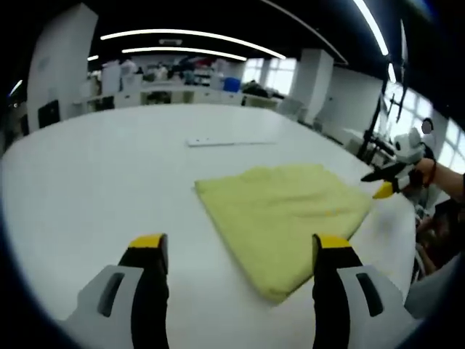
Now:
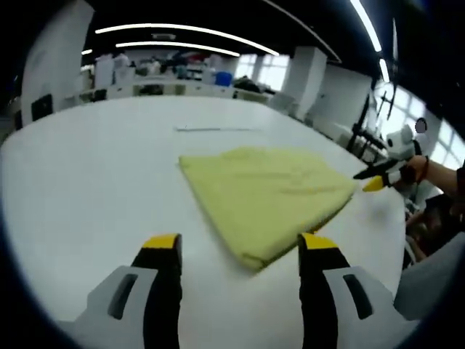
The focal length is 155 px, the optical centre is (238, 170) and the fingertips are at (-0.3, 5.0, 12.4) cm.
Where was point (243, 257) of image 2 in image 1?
[269, 292]
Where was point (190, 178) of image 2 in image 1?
[208, 204]
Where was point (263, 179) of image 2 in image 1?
[281, 203]
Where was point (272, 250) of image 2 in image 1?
[294, 282]
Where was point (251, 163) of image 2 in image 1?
[268, 186]
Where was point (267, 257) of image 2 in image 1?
[290, 289]
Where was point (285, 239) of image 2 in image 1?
[306, 269]
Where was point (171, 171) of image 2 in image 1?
[186, 195]
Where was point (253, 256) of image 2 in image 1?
[278, 291]
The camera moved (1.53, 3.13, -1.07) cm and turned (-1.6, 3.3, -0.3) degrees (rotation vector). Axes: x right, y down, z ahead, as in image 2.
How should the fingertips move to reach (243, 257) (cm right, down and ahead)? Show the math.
Match in image 1: (269, 292)
Lens distortion: too large to triangulate
Estimated depth ≈ 13.0 cm
Right of the camera ≈ 0.5 cm
Down from the camera ≈ 8.2 cm
Offset = (right, down, depth) - fingertips = (0.5, 8.2, 13.0) - (-0.3, 5.0, 12.4) = (0.8, 3.2, 0.6) cm
Between the fingers? no
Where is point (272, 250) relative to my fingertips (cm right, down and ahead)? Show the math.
Match in image 1: (294, 282)
Lens distortion: too large to triangulate
Estimated depth ≈ 14.3 cm
Right of the camera ≈ 3.6 cm
Down from the camera ≈ 8.3 cm
Offset = (right, down, depth) - fingertips = (3.6, 8.3, 14.3) - (-0.3, 5.0, 12.4) = (3.9, 3.3, 1.9) cm
Between the fingers? no
